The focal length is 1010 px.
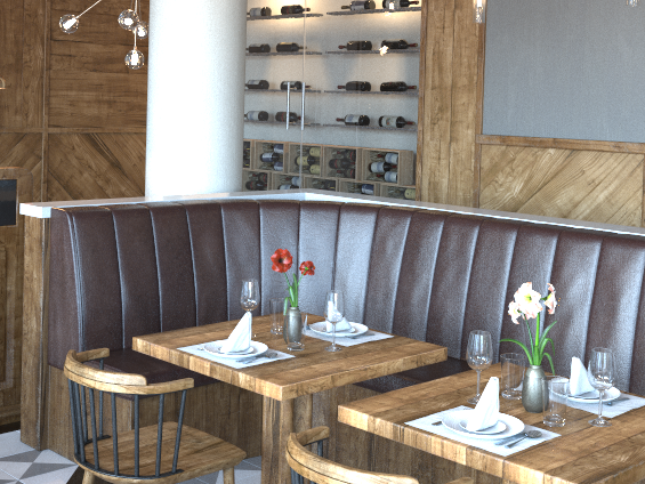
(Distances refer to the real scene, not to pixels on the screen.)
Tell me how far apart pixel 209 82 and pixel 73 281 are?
1.73m

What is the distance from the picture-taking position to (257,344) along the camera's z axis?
380 cm

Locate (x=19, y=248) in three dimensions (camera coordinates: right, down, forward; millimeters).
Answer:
(-1546, 30, 5197)

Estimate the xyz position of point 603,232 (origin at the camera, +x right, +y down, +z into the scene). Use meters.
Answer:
(1.22, -0.04, 4.44)

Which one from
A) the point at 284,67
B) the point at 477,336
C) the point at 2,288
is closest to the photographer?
the point at 477,336

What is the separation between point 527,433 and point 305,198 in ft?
10.4

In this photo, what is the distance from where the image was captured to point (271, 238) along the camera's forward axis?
5.29 meters

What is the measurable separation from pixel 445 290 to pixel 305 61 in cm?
433

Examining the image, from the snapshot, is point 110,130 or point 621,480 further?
point 110,130

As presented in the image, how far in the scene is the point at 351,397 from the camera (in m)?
4.74

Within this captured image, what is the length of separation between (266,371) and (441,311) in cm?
159

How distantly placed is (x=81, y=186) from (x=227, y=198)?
4.49 m

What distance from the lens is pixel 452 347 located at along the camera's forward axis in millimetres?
4824

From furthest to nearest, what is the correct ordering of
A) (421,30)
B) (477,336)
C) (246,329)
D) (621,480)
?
(421,30)
(246,329)
(477,336)
(621,480)

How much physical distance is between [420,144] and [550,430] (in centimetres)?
502

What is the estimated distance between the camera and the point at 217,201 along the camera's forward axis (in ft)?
17.3

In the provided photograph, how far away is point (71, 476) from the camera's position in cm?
458

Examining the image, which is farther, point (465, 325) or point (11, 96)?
point (11, 96)

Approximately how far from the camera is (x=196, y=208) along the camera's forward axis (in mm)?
5138

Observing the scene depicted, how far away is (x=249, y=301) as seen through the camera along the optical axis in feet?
12.9

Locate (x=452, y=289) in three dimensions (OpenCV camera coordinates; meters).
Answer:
(0.62, 0.22, 4.84)

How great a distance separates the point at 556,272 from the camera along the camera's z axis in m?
4.46

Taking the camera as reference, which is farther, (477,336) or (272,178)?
(272,178)
